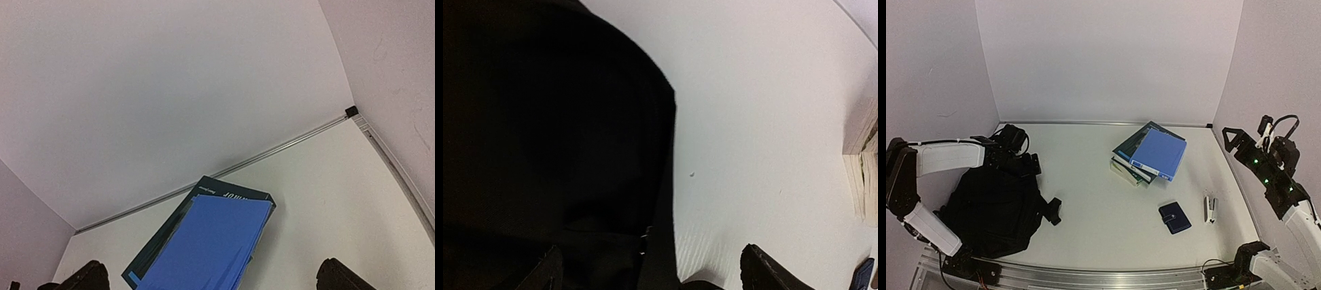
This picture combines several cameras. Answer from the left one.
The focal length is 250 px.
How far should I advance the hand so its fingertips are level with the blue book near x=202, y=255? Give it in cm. Around 19.5 cm
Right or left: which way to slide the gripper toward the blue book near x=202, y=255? Left
